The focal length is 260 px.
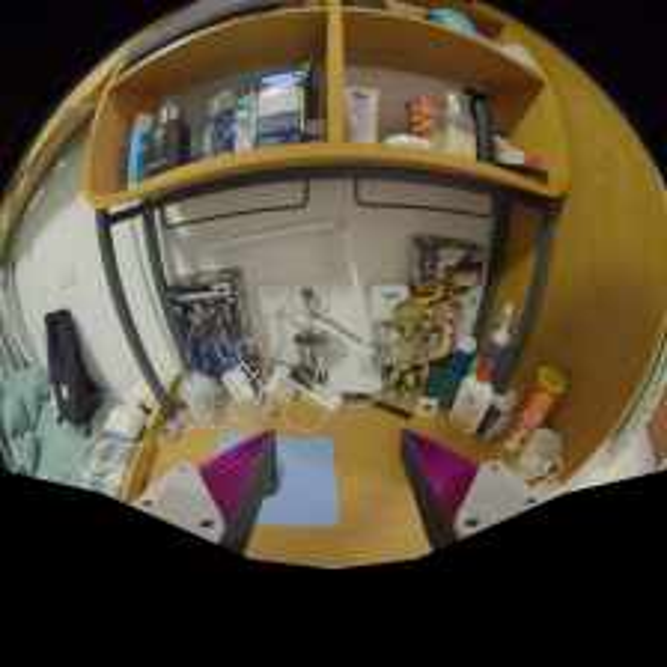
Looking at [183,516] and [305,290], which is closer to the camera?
[183,516]

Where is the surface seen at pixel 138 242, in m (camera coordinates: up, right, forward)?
(0.245, -0.532, 0.523)

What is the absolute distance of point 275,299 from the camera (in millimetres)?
650

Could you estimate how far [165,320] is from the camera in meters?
0.63

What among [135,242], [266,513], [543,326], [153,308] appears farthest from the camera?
[153,308]

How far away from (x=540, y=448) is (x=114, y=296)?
0.96 meters

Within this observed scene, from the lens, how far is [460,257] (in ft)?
1.76

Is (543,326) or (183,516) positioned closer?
(183,516)

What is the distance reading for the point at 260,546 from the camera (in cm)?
32.6

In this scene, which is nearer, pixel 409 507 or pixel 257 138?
pixel 257 138

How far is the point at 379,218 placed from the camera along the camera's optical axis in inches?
22.00

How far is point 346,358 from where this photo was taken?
74.5cm

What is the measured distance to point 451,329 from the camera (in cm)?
64.4

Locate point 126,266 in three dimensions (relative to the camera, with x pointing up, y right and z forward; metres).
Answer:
(0.195, -0.611, 0.561)

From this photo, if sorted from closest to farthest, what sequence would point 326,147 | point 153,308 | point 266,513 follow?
point 326,147 → point 266,513 → point 153,308

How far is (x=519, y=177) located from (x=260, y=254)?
56.7 cm

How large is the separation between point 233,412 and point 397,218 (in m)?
0.62

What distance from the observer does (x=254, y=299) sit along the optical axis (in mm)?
654

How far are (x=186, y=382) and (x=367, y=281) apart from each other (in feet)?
1.72

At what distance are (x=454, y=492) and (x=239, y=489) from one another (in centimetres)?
8.7

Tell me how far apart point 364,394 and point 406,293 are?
273mm

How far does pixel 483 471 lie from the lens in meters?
0.09

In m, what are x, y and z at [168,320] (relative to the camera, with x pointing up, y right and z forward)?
(0.035, -0.467, 0.627)
